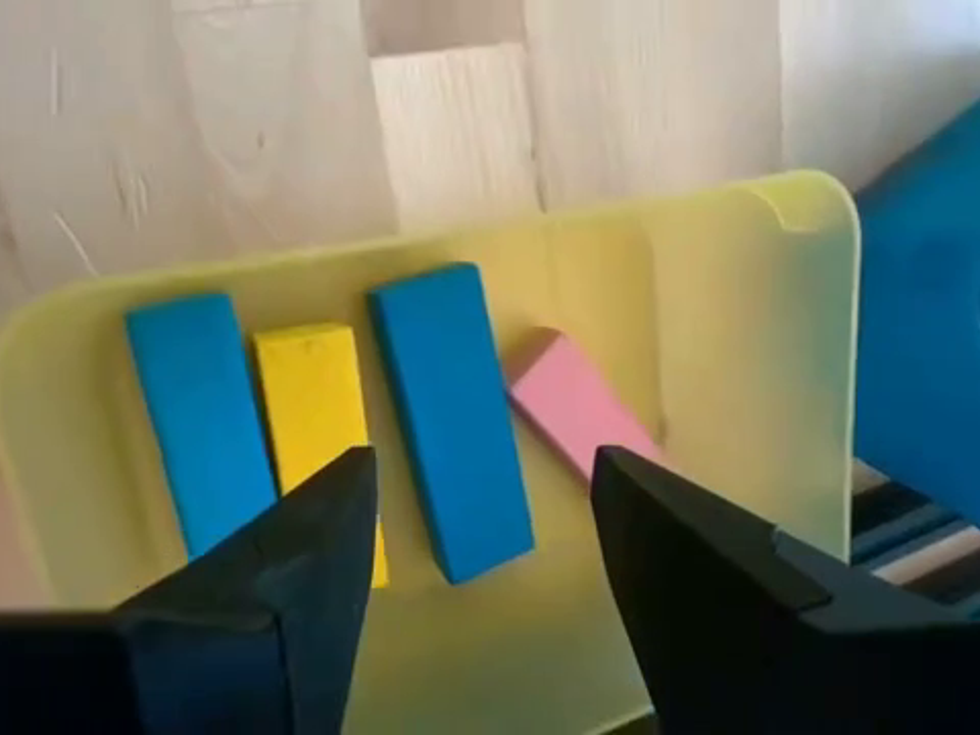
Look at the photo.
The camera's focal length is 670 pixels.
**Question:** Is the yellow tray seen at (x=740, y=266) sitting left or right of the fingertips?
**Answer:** right

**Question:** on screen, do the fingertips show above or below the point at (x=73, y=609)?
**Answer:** above

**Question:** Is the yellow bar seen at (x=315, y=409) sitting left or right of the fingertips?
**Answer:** left

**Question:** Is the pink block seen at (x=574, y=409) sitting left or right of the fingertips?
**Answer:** right

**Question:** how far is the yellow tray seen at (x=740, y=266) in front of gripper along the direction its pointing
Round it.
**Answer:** approx. 5 in

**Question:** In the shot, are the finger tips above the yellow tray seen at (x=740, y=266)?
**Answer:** no

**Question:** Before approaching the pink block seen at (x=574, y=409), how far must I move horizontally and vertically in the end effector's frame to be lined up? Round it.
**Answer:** 1 in to the right, 1 in down

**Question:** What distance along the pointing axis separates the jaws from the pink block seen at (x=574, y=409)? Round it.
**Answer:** approx. 4 in

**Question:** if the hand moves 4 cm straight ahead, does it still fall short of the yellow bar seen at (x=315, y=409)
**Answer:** yes

